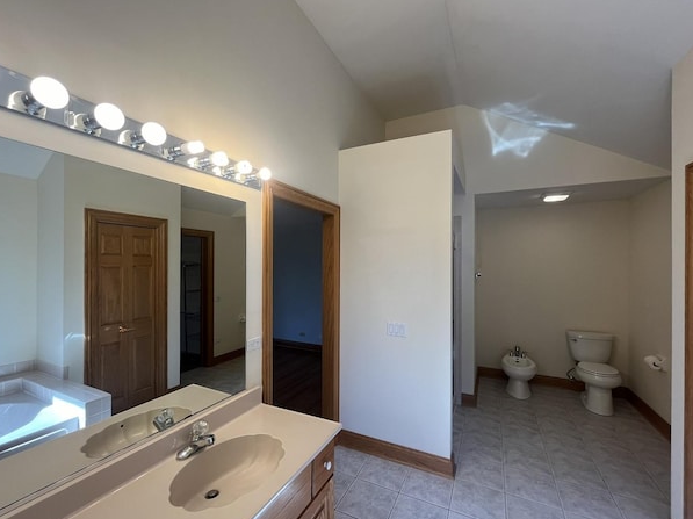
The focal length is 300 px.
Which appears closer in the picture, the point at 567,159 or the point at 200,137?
the point at 200,137

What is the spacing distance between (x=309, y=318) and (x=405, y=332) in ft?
11.4

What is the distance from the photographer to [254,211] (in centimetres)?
169

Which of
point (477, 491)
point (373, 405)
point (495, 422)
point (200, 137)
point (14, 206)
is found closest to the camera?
point (14, 206)

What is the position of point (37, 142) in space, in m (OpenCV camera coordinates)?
(-0.90, -0.34, 0.86)

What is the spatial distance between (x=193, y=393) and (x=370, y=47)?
8.95ft

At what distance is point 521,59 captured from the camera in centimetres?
213

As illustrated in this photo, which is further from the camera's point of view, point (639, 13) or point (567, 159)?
point (567, 159)

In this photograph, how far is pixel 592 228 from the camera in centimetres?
357

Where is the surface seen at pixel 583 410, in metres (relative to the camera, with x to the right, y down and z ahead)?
(2.50, 1.61, 3.15)

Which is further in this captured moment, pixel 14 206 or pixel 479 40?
pixel 479 40

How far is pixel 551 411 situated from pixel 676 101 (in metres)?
2.89

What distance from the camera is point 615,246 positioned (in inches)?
137

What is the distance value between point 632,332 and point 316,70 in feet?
14.0

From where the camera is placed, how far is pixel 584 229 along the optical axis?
361 cm

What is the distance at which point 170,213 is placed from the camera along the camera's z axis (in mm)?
1281

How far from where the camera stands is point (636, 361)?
10.7ft

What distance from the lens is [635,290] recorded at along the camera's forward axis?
3.30m

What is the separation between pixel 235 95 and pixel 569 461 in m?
3.46

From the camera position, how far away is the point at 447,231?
2.19 meters

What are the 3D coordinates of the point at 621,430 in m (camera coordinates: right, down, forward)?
(2.56, 1.60, 2.77)

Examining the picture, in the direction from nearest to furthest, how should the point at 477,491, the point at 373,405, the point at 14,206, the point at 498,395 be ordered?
the point at 14,206, the point at 477,491, the point at 373,405, the point at 498,395

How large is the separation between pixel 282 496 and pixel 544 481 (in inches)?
83.8
